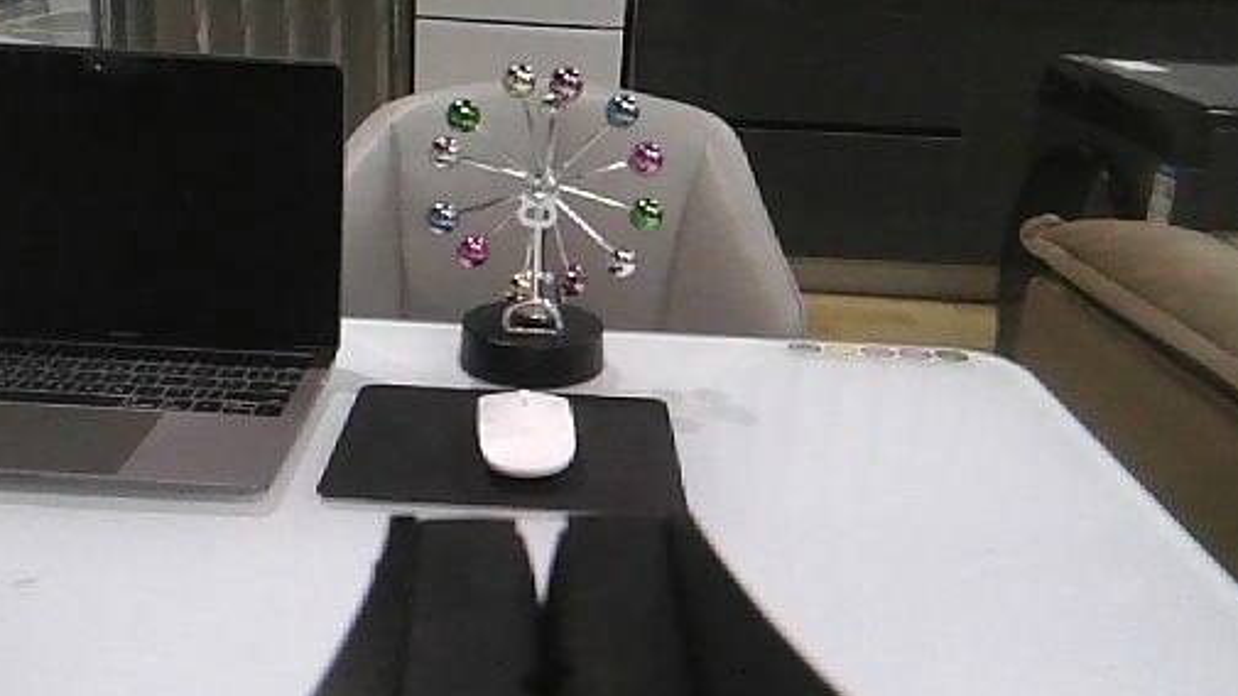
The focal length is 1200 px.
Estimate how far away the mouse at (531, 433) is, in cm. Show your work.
Real size ≈ 5.6 cm
Edges: (479, 433), (574, 433)
Size in the image = 574 − 479 = 95 px
Depth = focal length × real size / size in the image = 1200 × 5.6 / 95 = 70.7 cm
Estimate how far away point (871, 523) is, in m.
0.672
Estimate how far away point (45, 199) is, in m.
0.849
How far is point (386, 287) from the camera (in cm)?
109.1
